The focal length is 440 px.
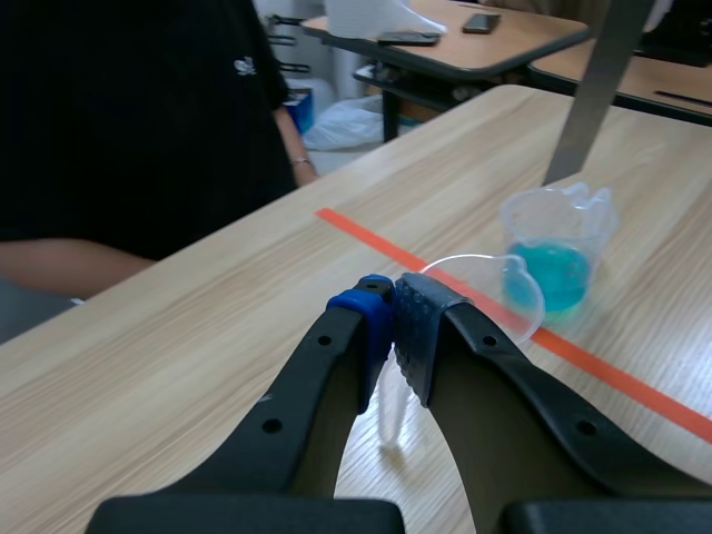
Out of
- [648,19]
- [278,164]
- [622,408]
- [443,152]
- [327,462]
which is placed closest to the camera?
[327,462]

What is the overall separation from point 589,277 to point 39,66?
2.040 ft

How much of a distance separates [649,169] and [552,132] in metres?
0.157

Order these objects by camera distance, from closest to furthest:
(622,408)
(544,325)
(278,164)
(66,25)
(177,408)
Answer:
(622,408), (177,408), (544,325), (66,25), (278,164)

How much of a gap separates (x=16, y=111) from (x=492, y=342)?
614 millimetres

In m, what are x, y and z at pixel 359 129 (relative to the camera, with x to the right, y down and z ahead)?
(0.000, -0.713, 2.125)

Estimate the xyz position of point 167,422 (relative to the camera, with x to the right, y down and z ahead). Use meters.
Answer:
(-0.157, 0.119, 0.353)

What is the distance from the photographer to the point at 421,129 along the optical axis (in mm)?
730

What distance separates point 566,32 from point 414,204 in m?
0.841

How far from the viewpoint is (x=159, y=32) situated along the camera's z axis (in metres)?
0.550

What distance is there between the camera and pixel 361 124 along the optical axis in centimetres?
212.7

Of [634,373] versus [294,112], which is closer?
[634,373]

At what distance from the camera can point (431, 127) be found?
73.5 centimetres

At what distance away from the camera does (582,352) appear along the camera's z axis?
1.225 feet

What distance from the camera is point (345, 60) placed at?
235.1 cm

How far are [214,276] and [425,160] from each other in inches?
13.86

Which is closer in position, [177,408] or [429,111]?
[177,408]

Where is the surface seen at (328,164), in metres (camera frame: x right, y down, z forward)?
(-0.151, -0.542, 2.116)

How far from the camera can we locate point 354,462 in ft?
1.042

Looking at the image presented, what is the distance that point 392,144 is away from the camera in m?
0.696

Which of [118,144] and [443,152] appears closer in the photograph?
[118,144]

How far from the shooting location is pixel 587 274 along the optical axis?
1.257 ft

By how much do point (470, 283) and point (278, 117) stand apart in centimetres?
61.6
